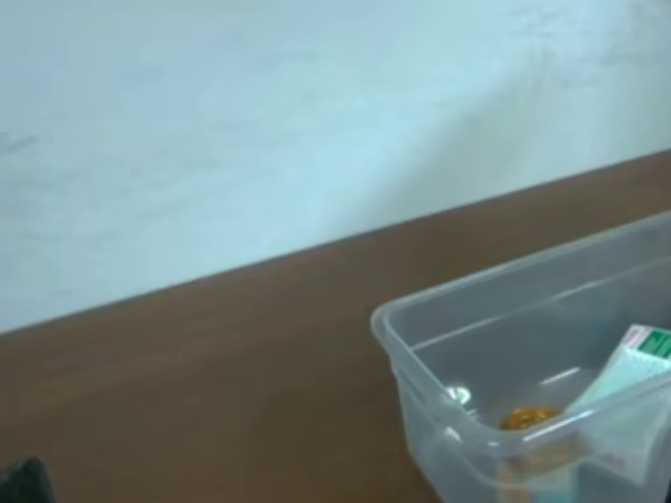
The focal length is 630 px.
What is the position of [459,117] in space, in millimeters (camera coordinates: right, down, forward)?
(138, -148, 694)

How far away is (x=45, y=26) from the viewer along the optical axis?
53.5 centimetres

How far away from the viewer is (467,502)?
31.1cm

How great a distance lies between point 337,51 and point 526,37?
22.0cm

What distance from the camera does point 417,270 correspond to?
608 millimetres

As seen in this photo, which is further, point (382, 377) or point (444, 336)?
point (382, 377)

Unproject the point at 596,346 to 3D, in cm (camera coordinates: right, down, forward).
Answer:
(18.4, 6.7, 43.4)

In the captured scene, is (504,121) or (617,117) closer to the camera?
(504,121)

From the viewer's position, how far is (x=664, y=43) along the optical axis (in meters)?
0.752

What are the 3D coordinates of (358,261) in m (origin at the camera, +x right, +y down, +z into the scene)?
(0.025, 0.010, 0.642)

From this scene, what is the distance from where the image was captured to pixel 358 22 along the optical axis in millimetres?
621

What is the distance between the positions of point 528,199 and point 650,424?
1.544 feet

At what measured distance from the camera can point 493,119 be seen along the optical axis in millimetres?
709

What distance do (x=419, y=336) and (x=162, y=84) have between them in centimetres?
35.6

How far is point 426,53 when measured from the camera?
655 millimetres

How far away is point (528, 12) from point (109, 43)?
42.8 centimetres

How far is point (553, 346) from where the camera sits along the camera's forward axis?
420 millimetres

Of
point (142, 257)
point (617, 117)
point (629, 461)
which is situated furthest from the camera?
point (617, 117)

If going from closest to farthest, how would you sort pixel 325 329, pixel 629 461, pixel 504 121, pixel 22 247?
pixel 629 461 → pixel 325 329 → pixel 22 247 → pixel 504 121

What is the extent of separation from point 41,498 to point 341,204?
0.598m

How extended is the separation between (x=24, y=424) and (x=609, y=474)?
0.408 metres

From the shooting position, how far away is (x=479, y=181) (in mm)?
731

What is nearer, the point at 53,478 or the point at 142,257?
the point at 53,478
